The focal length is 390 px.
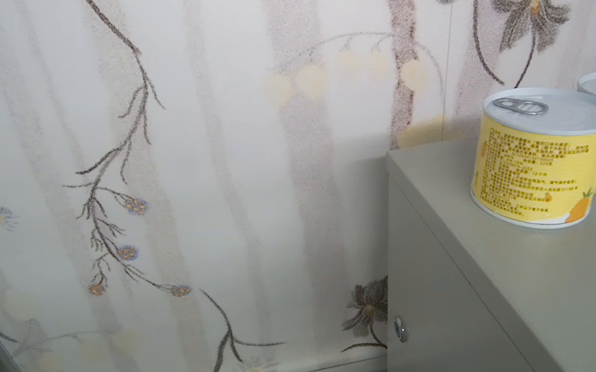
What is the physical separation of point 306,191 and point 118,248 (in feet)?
0.778

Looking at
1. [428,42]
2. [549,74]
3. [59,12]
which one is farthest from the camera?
[549,74]

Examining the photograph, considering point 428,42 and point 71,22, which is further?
point 428,42

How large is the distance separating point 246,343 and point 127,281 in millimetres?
192

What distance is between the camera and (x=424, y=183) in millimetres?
308

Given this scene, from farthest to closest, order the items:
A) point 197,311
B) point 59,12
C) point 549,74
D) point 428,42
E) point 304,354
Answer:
point 304,354 > point 197,311 > point 549,74 > point 428,42 > point 59,12

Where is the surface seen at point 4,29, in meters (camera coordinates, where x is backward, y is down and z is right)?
(-0.347, -0.131, -0.264)

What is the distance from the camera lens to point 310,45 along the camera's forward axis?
1.325ft

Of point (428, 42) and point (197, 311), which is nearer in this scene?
point (428, 42)

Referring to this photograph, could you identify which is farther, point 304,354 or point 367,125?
point 304,354

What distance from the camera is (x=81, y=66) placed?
0.372 m

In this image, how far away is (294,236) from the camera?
503mm

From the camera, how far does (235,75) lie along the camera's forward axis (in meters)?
0.403

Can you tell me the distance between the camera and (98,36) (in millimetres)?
364

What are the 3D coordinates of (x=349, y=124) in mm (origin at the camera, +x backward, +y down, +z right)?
(-450, -66, 60)

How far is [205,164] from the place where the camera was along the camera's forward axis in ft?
1.443

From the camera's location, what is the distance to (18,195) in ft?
1.361

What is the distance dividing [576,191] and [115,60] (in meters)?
0.391

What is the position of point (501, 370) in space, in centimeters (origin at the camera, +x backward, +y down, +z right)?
(-22.1, 9.9, 11.6)

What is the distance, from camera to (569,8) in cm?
43.1

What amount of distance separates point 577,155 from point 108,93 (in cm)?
39.3

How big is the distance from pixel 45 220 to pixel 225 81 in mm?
252

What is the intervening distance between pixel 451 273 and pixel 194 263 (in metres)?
0.332
